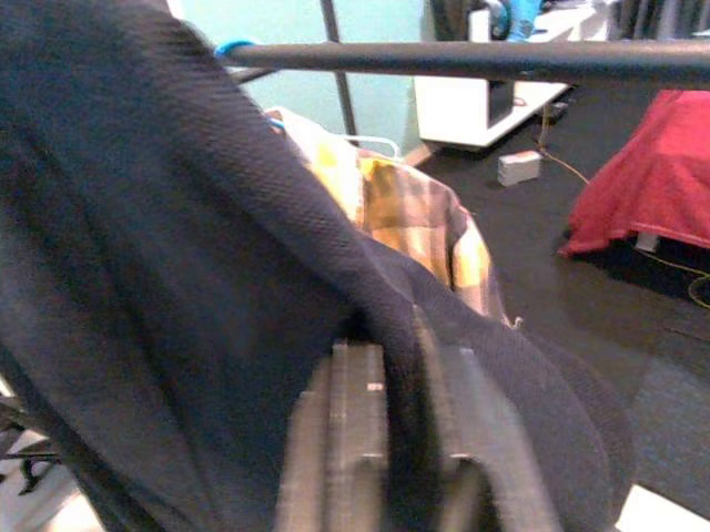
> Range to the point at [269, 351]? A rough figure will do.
10cm.
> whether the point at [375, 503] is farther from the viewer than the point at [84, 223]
No.
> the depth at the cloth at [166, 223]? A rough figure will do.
9cm.
